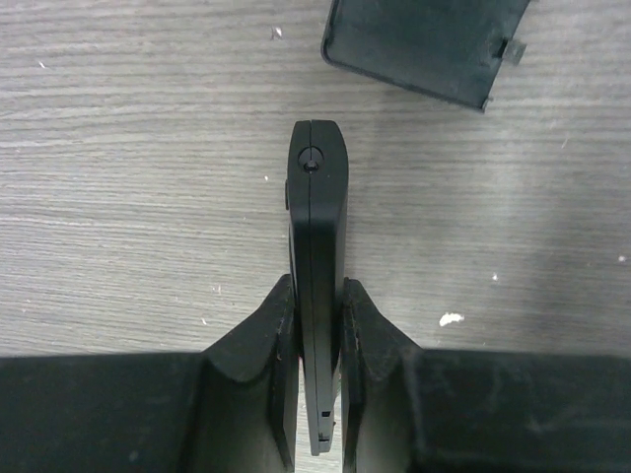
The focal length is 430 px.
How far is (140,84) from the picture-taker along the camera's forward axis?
162 millimetres

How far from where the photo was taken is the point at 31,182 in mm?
194

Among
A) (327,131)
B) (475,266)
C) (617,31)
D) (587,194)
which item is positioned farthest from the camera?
(475,266)

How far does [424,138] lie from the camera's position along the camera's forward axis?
0.15 m

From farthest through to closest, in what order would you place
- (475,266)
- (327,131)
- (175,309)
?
(175,309) > (475,266) > (327,131)

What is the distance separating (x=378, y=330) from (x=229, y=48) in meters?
0.11

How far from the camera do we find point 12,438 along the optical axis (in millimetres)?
31

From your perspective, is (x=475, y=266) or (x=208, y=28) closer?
(x=208, y=28)

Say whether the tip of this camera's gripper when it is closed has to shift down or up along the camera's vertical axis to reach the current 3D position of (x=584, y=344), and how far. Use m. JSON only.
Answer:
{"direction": "down", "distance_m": 0.026}

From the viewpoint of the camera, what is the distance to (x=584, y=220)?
0.15 m

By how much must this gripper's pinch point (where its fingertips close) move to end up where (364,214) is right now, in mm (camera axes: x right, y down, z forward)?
(19, -27, 18)

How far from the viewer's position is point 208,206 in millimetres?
181

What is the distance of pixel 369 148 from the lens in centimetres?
15.5

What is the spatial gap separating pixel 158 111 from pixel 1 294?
0.497 feet

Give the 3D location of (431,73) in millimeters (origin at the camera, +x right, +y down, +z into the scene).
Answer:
(38, -53, 137)

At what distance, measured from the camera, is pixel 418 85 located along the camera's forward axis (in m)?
0.14

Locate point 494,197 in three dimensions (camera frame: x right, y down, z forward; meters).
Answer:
(0.065, -0.014, 0.154)

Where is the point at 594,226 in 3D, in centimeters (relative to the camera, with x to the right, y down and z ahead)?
(10.1, -0.4, 15.1)

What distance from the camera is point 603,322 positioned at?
0.17 metres

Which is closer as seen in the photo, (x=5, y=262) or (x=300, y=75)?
(x=300, y=75)

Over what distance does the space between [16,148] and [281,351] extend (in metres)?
0.17

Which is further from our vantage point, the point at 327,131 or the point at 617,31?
the point at 617,31

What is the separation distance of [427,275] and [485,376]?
14.5 cm

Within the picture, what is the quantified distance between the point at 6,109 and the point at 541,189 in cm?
21.5

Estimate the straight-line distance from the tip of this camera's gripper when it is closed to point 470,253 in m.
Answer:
0.06

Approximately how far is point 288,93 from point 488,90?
68 millimetres

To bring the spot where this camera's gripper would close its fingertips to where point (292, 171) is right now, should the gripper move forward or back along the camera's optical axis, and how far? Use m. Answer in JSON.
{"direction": "back", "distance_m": 0.060}
